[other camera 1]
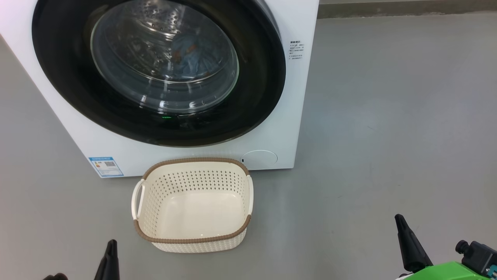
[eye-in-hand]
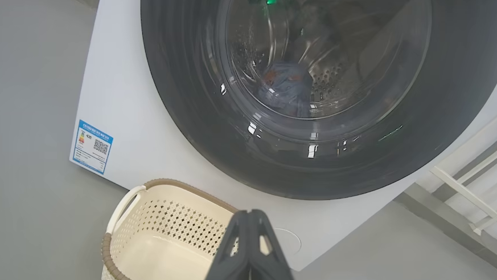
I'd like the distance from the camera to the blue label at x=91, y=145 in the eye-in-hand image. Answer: 53.7 cm
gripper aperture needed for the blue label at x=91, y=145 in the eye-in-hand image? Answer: 7.1 cm
